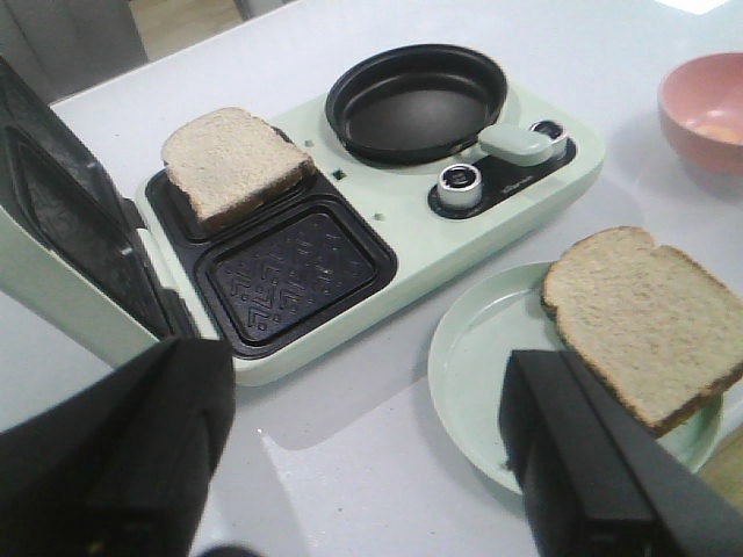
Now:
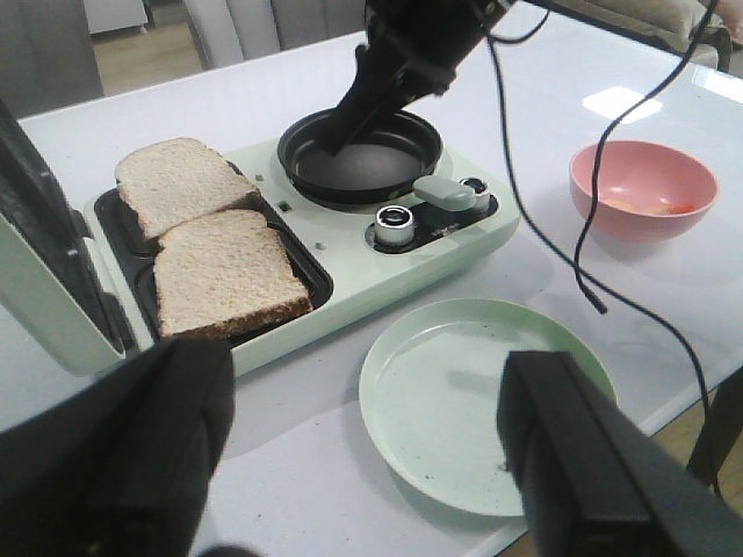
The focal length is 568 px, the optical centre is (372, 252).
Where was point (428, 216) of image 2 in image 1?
[497, 171]
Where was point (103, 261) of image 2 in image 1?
[160, 252]
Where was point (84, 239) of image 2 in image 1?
[138, 231]
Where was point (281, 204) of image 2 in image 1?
[335, 172]
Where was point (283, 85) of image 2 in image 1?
[327, 29]
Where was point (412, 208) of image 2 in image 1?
[478, 163]
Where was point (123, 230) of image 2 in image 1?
[177, 214]
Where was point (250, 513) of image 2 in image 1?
[331, 506]
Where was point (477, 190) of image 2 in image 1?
[552, 136]
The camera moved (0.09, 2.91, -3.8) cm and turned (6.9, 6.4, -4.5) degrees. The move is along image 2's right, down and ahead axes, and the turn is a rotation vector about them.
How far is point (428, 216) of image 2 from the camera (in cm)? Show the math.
Same point in image 1: (497, 171)
Lens distortion: small
Without the rotation = (497, 171) rotated by (-6.9, -6.4, 4.5) degrees = (434, 248)
Shift in y = 248 - 216 = 32 px
Pixels from centre = 248 - 252 = -4 px
Depth = (focal length * move down - pixels from centre * move ahead) / shift = (568 * 2.91 - (-4) * (-3.8)) / 32 = (1652.88 - 15.2) / 32 = 1637.68 / 32 = 51.2 cm
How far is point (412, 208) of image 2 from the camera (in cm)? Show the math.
Same point in image 1: (478, 163)
Lens distortion: small
Without the rotation = (478, 163) rotated by (-6.9, -6.4, 4.5) degrees = (416, 239)
Shift in y = 239 - 208 = 31 px
Pixels from centre = 239 - 252 = -13 px
Depth = (focal length * move down - pixels from centre * move ahead) / shift = (568 * 2.91 - (-13) * (-3.8)) / 31 = (1652.88 - 49.4) / 31 = 1603.48 / 31 = 51.7 cm
